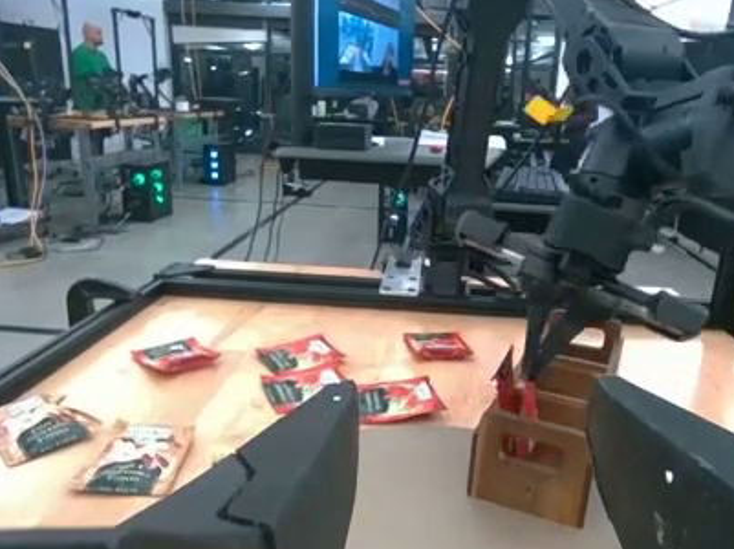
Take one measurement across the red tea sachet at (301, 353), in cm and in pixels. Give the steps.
Physical size ≈ 7.4 cm
Opposite edges: (262, 361), (332, 348)
Size in pixels = √((332 − 262)² + (361 − 348)²) = 71 px
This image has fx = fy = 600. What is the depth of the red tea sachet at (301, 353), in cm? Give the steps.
Depth = focal length × physical size / size in pixels = 600 × 7.4 / 71 = 62.5 cm
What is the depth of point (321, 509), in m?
0.078
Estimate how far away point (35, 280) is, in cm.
333.4
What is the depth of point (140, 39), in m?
4.723
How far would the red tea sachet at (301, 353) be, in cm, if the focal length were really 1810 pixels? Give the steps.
Depth = focal length × physical size / size in pixels = 1810 × 7.4 / 71 = 188.6 cm
